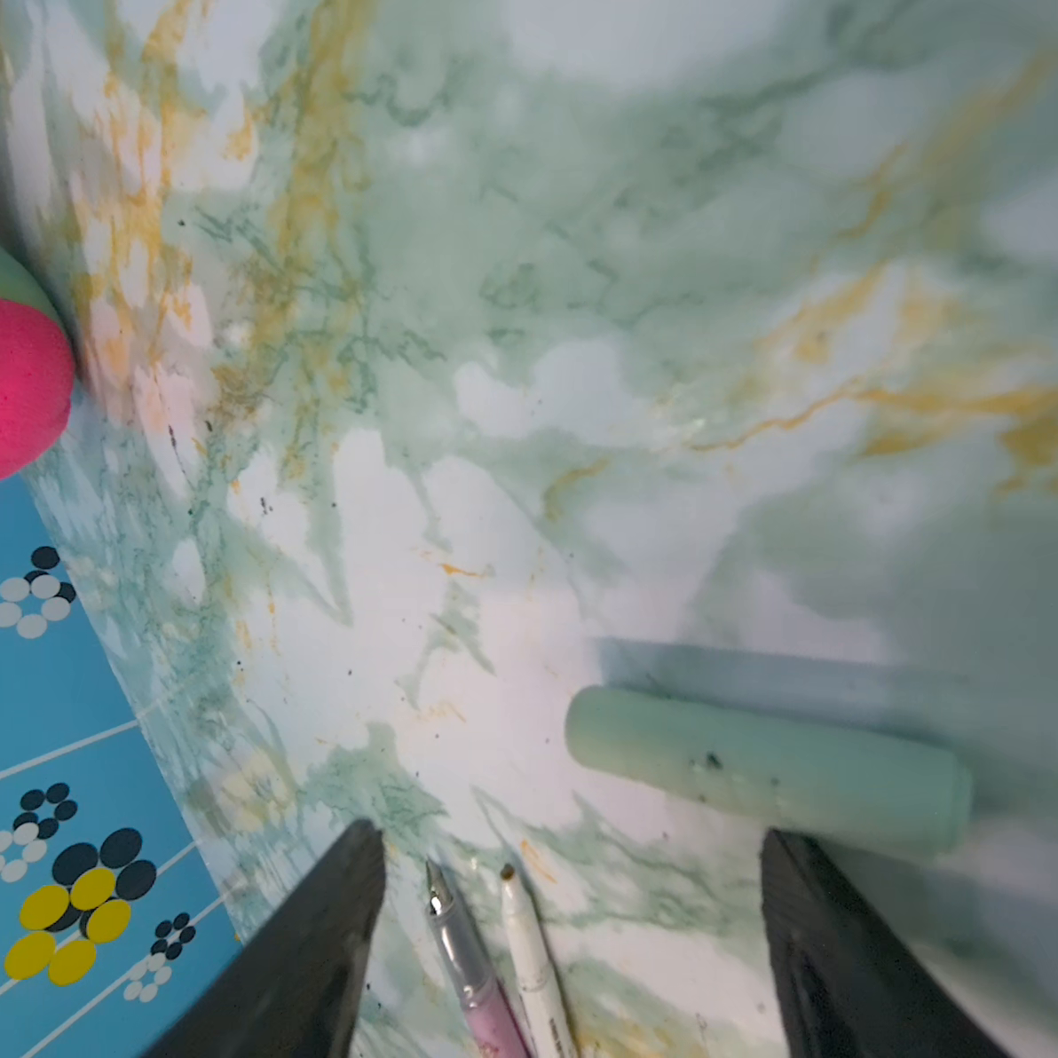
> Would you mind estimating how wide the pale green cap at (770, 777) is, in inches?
0.6
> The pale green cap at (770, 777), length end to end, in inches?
2.4
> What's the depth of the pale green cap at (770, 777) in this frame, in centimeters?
8.3
